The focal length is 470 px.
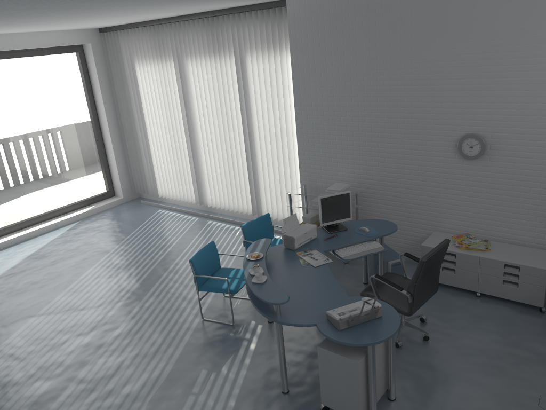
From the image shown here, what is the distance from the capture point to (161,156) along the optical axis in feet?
27.8

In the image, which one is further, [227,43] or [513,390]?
[227,43]

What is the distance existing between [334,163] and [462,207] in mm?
1680

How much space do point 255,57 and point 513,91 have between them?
336 cm

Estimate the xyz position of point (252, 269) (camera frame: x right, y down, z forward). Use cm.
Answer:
(-18, 56, 410)

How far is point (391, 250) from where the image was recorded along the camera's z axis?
5.29 m

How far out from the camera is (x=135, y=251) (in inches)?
275

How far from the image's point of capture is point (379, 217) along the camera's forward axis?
597 cm

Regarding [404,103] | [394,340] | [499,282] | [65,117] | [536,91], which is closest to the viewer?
[394,340]

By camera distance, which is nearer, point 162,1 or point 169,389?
point 169,389

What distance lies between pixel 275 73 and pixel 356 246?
276cm

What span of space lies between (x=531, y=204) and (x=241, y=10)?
4273mm

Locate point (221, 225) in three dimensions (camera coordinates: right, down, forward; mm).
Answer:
(-830, 331, 7632)

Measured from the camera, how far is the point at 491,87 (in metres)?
4.70

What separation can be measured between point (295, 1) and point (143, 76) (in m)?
3.42

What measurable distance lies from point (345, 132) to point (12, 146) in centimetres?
554

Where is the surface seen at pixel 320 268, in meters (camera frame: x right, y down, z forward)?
(0.44, 0.58, 4.31)

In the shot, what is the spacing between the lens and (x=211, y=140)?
746cm

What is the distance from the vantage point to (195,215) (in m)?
8.19

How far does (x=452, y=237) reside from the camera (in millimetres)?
5174

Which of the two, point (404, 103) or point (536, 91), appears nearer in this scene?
point (536, 91)

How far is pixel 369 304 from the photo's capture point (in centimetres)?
360

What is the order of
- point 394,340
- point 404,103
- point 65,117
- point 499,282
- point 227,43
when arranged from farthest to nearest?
point 65,117 > point 227,43 > point 404,103 > point 499,282 > point 394,340
